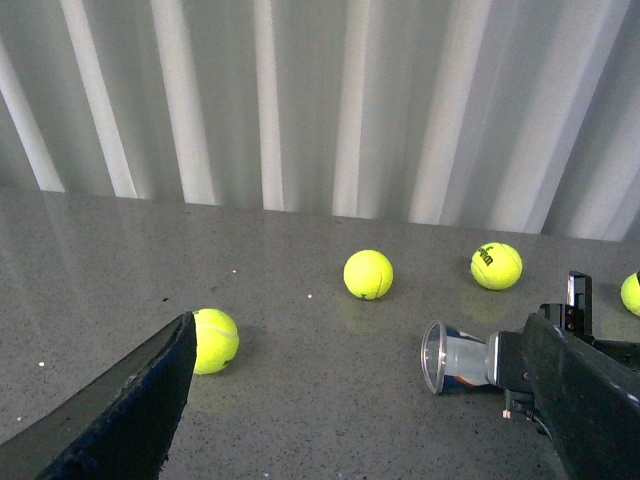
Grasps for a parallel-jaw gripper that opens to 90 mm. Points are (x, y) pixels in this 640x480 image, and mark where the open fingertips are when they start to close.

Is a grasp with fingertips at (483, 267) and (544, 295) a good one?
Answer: No

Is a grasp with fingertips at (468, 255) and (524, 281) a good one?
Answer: Yes

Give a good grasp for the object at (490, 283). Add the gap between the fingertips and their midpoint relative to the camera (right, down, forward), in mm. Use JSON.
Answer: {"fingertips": [[464, 258], [528, 277]], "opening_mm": 89, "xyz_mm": [257, 32, 582]}

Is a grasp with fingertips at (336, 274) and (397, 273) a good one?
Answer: Yes

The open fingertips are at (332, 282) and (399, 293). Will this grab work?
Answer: No

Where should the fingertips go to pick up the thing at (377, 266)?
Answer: [[336, 278], [399, 276]]

